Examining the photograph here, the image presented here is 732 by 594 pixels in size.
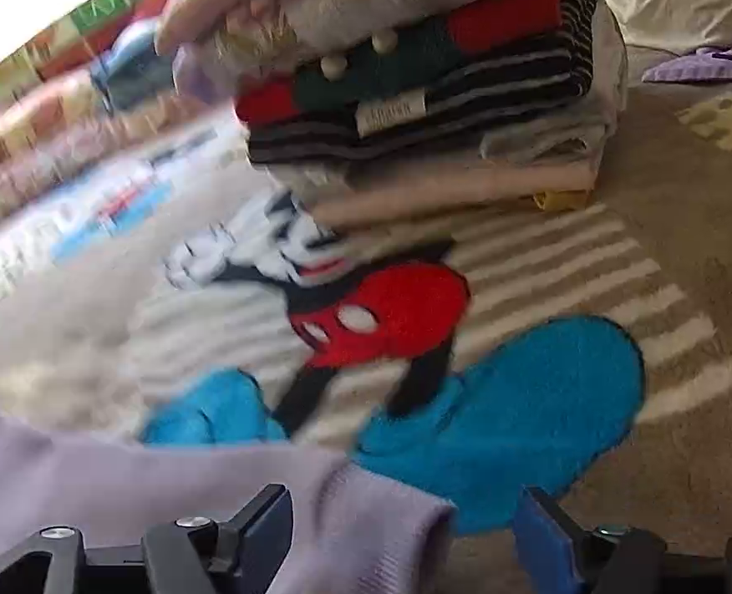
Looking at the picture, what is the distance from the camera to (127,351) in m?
0.364

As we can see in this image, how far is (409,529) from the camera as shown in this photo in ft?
0.442

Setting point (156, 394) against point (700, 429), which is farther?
point (156, 394)

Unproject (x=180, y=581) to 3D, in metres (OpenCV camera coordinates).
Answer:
(-0.025, 0.037, 0.074)

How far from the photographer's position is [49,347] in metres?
0.435

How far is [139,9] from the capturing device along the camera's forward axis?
148.3 cm

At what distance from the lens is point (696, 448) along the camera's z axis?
0.150 meters

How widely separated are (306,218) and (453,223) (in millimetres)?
123

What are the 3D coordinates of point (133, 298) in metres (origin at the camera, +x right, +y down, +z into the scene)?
(-0.171, -0.001, 0.437)

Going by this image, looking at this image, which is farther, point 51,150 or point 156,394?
point 51,150

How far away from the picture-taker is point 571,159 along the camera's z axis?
0.929ft

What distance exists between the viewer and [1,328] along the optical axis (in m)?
0.551

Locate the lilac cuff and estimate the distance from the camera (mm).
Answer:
(362, 564), 132 mm

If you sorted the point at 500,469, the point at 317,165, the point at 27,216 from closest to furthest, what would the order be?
the point at 500,469, the point at 317,165, the point at 27,216

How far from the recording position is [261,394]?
261 mm

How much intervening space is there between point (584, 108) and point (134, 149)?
1095 mm

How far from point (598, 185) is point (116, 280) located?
381 millimetres

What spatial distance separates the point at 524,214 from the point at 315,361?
0.127 m
